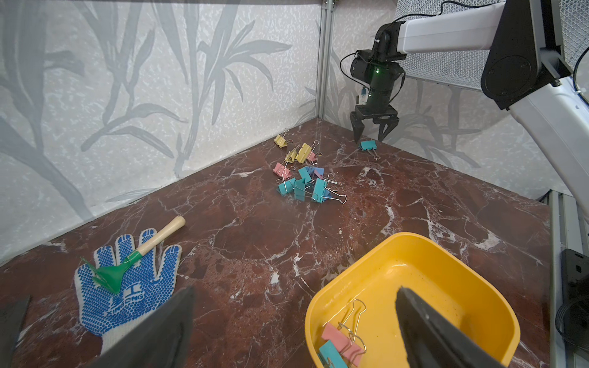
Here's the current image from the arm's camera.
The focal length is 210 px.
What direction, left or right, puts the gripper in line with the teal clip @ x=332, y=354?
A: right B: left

A: right

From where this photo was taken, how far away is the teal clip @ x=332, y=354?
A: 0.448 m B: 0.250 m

B: 0.250 m

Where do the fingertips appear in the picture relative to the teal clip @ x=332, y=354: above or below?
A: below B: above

B: above

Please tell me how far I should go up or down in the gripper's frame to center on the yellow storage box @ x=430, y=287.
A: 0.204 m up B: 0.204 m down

B: 0.204 m down

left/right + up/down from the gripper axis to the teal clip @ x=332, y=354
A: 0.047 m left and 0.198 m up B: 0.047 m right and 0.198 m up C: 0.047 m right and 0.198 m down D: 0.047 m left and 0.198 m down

C: 0.047 m right and 0.198 m down

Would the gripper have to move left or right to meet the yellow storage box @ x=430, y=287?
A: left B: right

B: right

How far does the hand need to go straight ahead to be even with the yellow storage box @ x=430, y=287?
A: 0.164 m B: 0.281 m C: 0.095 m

A: 0.164 m

